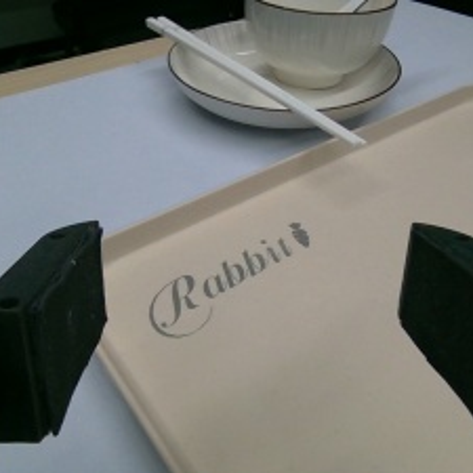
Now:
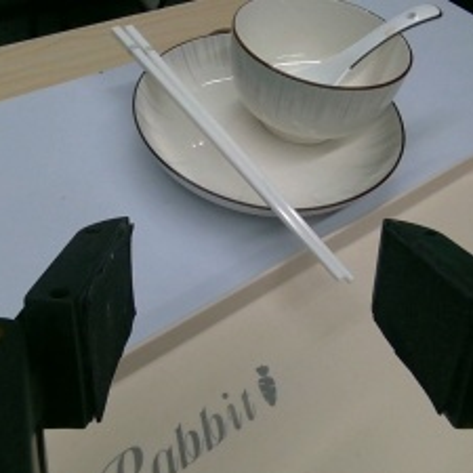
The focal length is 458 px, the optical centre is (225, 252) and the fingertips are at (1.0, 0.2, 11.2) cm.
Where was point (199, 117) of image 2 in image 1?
[224, 58]
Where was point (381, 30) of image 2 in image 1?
out of view
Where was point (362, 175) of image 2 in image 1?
[370, 89]
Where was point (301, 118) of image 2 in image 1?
[309, 52]
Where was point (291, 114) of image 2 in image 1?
[300, 49]
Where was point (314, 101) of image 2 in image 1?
[317, 31]
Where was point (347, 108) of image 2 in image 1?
[346, 33]
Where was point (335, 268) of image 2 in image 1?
[349, 137]
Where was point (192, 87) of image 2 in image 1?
[216, 49]
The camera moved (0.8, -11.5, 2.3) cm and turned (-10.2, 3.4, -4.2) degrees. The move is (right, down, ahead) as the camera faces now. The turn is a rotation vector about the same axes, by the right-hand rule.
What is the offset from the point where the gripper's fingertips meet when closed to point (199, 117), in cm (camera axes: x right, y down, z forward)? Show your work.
In image 1: (224, 58)
Lens distortion: small
With the camera's turn undone = (224, 58) rotated by (10.2, -3.4, 4.2) degrees = (214, -48)
Shift in y = -48 − 117 = -165 px
Pixels from centre = -48 − 252 = -300 px
Depth = (focal length × move down − pixels from centre × move ahead) / shift = (458 × (-11.5) − (-300) × 2.3) / (-165) = (-5267 − (-690)) / (-165) = -4577 / (-165) = 27.7 cm
Right of the camera = (x − centre x) × depth / focal length = (199 − 225) × 27.7 / 458 = -1.6 cm
Down from the camera = (y − centre y) × depth / focal length = (117 − 252) × 27.7 / 458 = -8.2 cm
From the fingertips = (right, down, depth) − fingertips = (-1.6, -8.2, 27.7) − (1.0, 0.2, 11.2) = (-2.6, -8.4, 16.5) cm
Between the fingers? no
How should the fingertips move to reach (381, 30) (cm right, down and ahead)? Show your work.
In image 1: out of view, so can't triangulate
Depth by eye ≈ 29.9 cm
Right of the camera ≈ 10.3 cm
Down from the camera ≈ -14.6 cm
From the fingertips = (right, down, depth) − fingertips = (10.3, -14.6, 29.9) − (1.0, 0.2, 11.2) = (9.3, -14.8, 18.7) cm
Between the fingers? no
